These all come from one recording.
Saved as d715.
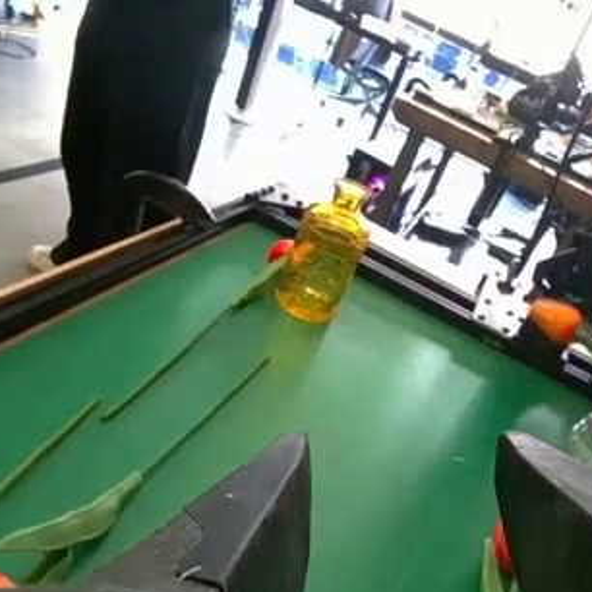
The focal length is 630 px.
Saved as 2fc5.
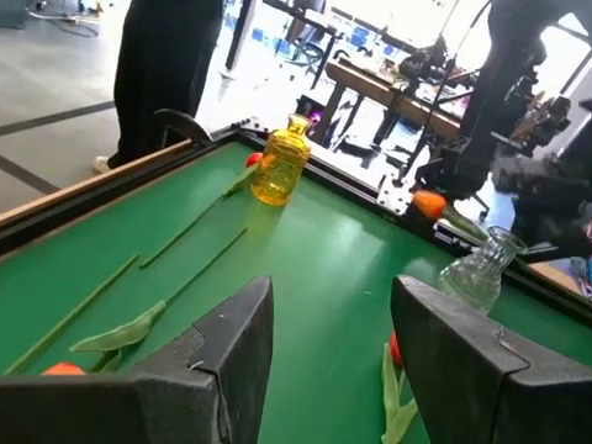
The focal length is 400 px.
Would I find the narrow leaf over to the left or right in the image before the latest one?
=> right
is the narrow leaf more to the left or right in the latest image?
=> right
